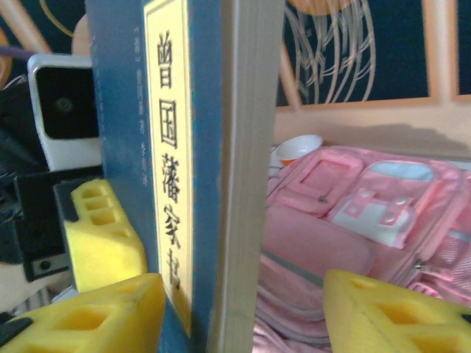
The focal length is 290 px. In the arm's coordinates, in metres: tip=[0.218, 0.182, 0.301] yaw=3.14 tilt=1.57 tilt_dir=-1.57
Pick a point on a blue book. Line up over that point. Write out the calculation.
Blue book: at (156, 53)
Going straight down, the gripper lands at: (241, 286)
Error right in the picture: about 0.003 m
Error up in the picture: about 0.016 m
Picture right, in the arm's axes = (cos(yaw), sin(yaw)) = (cos(3.14), sin(3.14)) = (-1.000, 0.002)
Picture up, in the arm's axes = (-sin(yaw), cos(yaw)) = (-0.002, -1.000)
Move = error right * picture right + error up * picture up = 0.003 * (-1.000, 0.002) + 0.016 * (-0.002, -1.000) = (-0.003, -0.016) m
New position = tip + move = (0.218, 0.182) + (-0.003, -0.016) = (0.215, 0.166) m
Distance to move = sqrt((-0.003)^2 + (-0.016)^2) = 0.016 m
Lined up to begin with (within 0.02 m)? 0.016 < 0.02, so yes
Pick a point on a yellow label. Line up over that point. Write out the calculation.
Yellow label: at (165, 18)
Going straight down, the gripper lands at: (241, 286)
Error right in the picture: about 0.010 m (as if seen from straight overhead; perspective puts the point's pixel left of the landing spot)
Error up in the picture: about 0.011 m
Picture right, in the arm's axes = (cos(yaw), sin(yaw)) = (cos(3.14), sin(3.14)) = (-1.000, 0.002)
Picture up, in the arm's axes = (-sin(yaw), cos(yaw)) = (-0.002, -1.000)
Move = error right * picture right + error up * picture up = 0.010 * (-1.000, 0.002) + 0.011 * (-0.002, -1.000) = (-0.010, -0.011) m
New position = tip + move = (0.218, 0.182) + (-0.010, -0.011) = (0.208, 0.171) m
Distance to move = sqrt((-0.010)^2 + (-0.011)^2) = 0.015 m
Lined up to begin with (within 0.02 m)? 0.015 < 0.02, so yes
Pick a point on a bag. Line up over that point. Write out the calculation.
Bag: at (385, 217)
Going straight down, the gripper lands at: (241, 286)
Error right in the picture: about 0.140 m
Error up in the picture: about 0.276 m
Picture right, in the arm's axes = (cos(yaw), sin(yaw)) = (cos(3.14), sin(3.14)) = (-1.000, 0.002)
Picture up, in the arm's axes = (-sin(yaw), cos(yaw)) = (-0.002, -1.000)
Move = error right * picture right + error up * picture up = 0.140 * (-1.000, 0.002) + 0.276 * (-0.002, -1.000) = (-0.141, -0.276) m
New position = tip + move = (0.218, 0.182) + (-0.141, -0.276) = (0.077, -0.094) m
Distance to move = sqrt((-0.141)^2 + (-0.276)^2) = 0.310 m
Lined up to begin with (within 0.02 m)? 0.310 >= 0.02, so no
